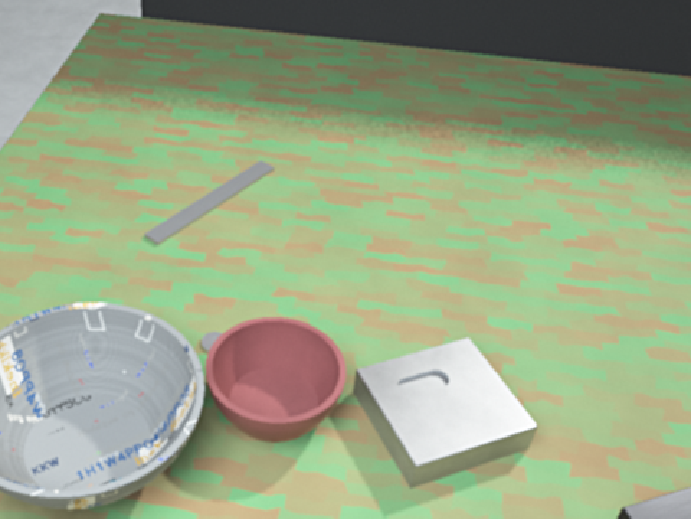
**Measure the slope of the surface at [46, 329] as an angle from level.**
71°

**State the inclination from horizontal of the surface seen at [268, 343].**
70°

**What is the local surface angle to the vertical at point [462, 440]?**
89°

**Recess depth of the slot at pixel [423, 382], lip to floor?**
0.3 cm

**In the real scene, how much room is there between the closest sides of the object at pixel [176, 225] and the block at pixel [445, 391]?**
19.9 cm

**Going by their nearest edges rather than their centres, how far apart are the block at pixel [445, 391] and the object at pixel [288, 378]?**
1.1 cm

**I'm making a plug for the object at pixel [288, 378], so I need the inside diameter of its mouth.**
7.8 cm

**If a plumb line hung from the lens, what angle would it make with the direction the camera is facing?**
50°

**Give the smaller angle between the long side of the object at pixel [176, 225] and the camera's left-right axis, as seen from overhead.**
54°

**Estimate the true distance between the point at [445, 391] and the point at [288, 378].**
10.1 cm

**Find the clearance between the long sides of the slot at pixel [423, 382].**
1.5 cm

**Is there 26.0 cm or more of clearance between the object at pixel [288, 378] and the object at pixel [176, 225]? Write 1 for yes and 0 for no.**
0

